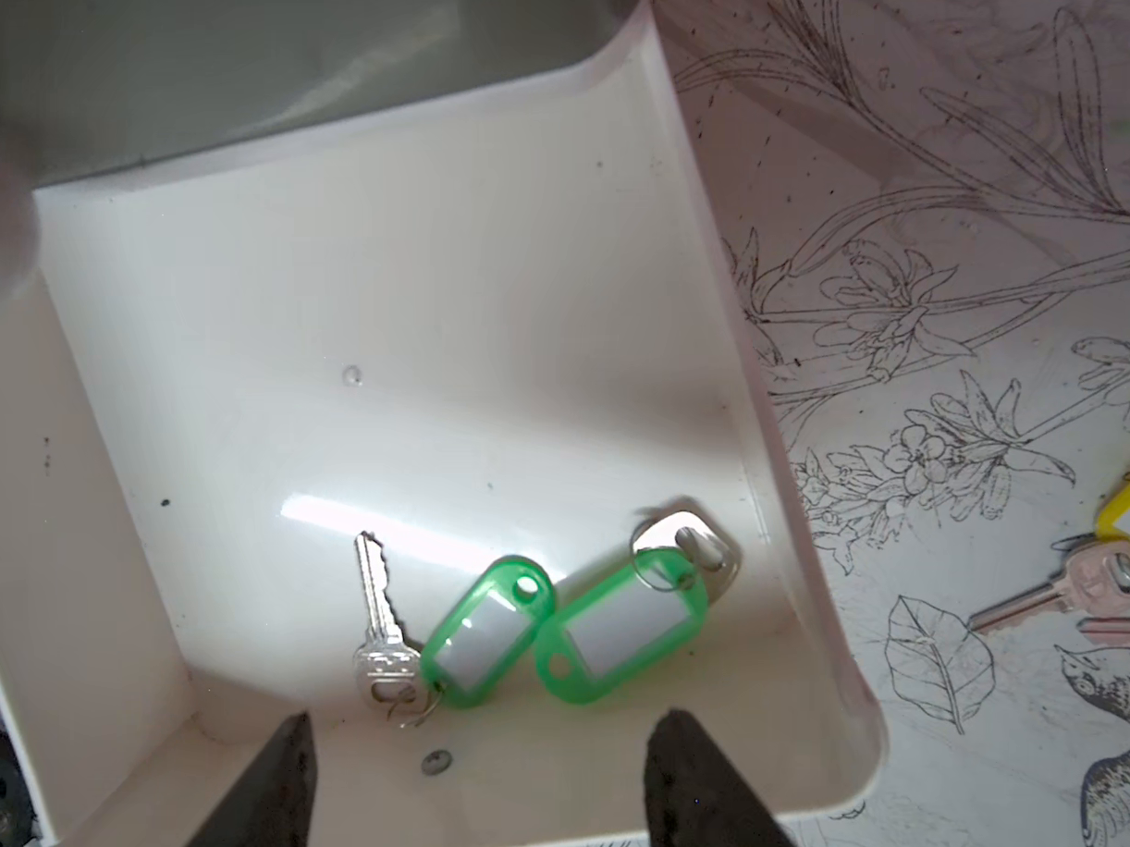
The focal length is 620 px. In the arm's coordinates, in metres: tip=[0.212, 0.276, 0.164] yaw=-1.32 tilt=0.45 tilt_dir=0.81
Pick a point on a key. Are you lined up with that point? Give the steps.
Key: pixel (1102, 585)
Spot straight below the gripper: (565, 558)
Error right in the picture ≈ 0.169 m
Error up in the picture ≈ -0.016 m
Picture right, in the arm's axes = (cos(yaw), sin(yaw)) = (cos(-1.32), sin(-1.32)) = (0.248, -0.969)
Picture up, in the arm's axes = (-sin(yaw), cos(yaw)) = (0.969, 0.248)
Move = error right * picture right + error up * picture up = 0.169 * (0.248, -0.969) + (-0.016) * (0.969, 0.248) = (0.026, -0.168) m
Target = tip + move = (0.212, 0.276) + (0.026, -0.168) = (0.238, 0.108) m
Distance to move = sqrt(0.026^2 + (-0.168)^2) = 0.170 m
Lined up (within 0.02 m)? 0.170 >= 0.02, so no
